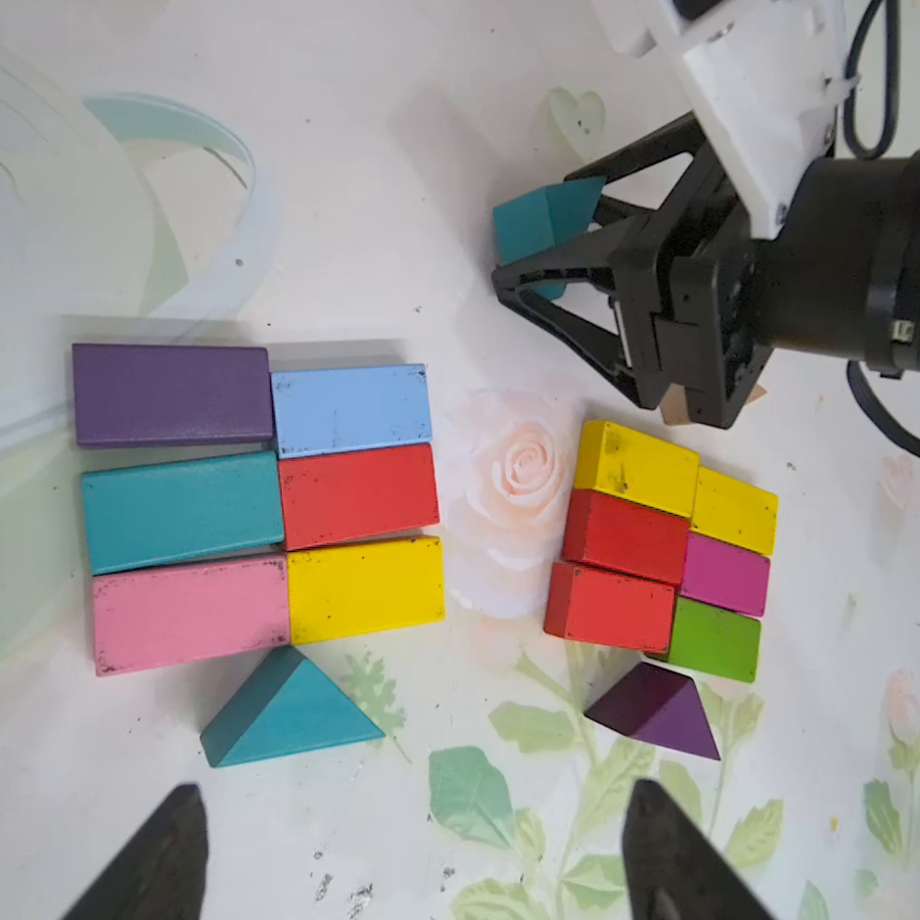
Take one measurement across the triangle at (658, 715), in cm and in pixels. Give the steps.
True span ≈ 3.2 cm
Endpoints: (649, 743), (675, 671)
Span in pixels = √((675 − 649)² + (743 − 671)²) = 77 px
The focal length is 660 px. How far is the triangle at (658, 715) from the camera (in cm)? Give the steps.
Distance = focal length × true span / span in pixels = 660 × 3.2 / 77 = 27.4 cm
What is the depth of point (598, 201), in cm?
27.9
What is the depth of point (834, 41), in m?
0.20
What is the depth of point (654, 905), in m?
0.09
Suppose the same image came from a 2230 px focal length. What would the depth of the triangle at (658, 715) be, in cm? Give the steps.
Distance = focal length × true span / span in pixels = 2230 × 3.2 / 77 = 92.7 cm
